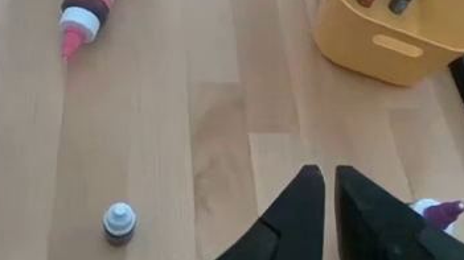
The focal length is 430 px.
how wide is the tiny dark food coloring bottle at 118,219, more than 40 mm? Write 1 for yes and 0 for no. 0
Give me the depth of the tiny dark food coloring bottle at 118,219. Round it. 26 cm
